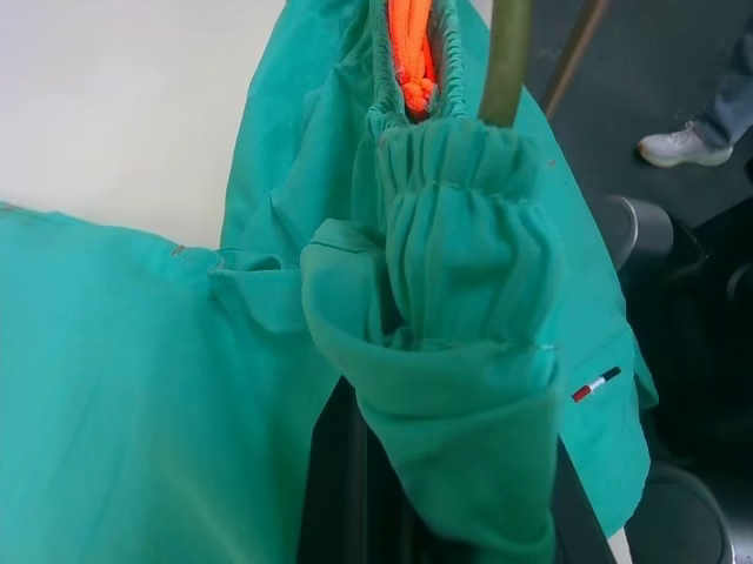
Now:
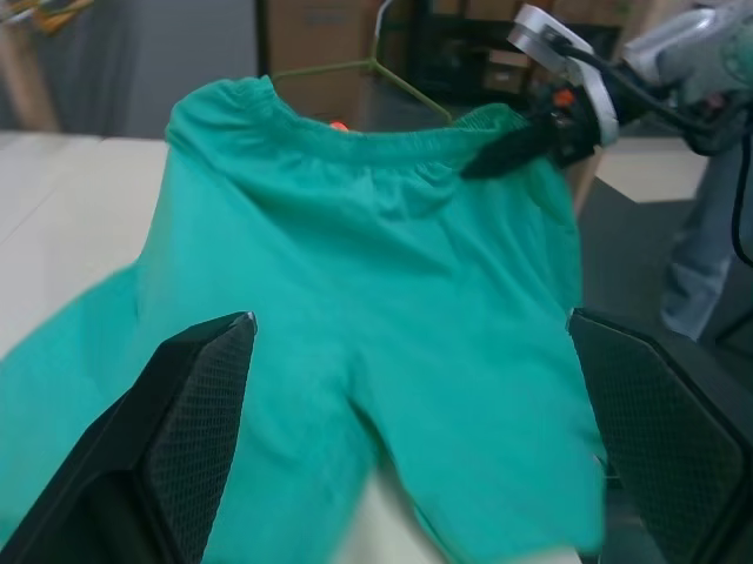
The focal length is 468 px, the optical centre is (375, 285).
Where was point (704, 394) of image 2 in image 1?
on the gripper
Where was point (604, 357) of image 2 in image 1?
on the gripper
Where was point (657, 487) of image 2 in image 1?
on the gripper
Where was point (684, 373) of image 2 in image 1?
on the gripper
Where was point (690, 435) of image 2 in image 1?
on the gripper
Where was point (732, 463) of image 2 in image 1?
on the gripper
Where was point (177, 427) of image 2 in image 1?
on the gripper
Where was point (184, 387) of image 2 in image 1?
on the gripper
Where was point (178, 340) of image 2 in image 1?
on the gripper
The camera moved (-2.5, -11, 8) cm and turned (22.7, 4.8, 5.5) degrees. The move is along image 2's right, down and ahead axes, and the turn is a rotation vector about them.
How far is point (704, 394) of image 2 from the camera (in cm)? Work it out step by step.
In image 1: it moves with the camera, so can't triangulate
Estimated depth ≈ 6.5 cm
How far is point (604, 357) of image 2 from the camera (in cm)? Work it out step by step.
In image 1: it moves with the camera, so can't triangulate
Estimated depth ≈ 9.0 cm
